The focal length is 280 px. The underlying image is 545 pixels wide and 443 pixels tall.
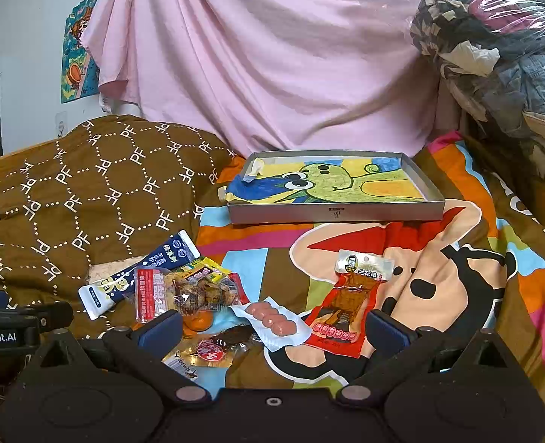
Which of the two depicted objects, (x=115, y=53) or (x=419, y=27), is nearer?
(x=419, y=27)

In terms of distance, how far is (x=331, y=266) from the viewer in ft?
1.240

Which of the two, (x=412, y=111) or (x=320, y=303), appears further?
(x=412, y=111)

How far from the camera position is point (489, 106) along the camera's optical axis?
1.241 ft

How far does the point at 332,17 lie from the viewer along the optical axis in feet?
1.756

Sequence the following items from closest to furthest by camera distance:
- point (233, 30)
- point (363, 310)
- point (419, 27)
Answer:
1. point (363, 310)
2. point (419, 27)
3. point (233, 30)

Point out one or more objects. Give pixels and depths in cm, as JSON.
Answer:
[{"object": "multicoloured cartoon bedspread", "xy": [459, 256], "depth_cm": 31.0}, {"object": "shallow grey box", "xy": [337, 214], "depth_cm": 41.5}, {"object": "yellow packet", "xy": [206, 269], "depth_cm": 36.2}, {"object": "pink sheet", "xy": [270, 67], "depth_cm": 59.0}]

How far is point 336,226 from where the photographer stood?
1.379ft

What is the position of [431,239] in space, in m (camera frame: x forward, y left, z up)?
(0.388, -0.247, -0.024)

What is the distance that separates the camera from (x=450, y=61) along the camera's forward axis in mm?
388

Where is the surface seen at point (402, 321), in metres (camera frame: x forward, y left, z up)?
(0.263, -0.138, -0.104)

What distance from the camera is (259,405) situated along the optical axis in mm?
50

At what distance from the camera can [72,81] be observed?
66.4 centimetres

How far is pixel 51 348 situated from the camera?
0.060 meters

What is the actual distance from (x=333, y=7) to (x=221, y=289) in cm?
68.0

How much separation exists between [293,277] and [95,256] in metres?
0.302

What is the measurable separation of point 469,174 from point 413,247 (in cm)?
21.9

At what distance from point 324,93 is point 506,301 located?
1.797 feet
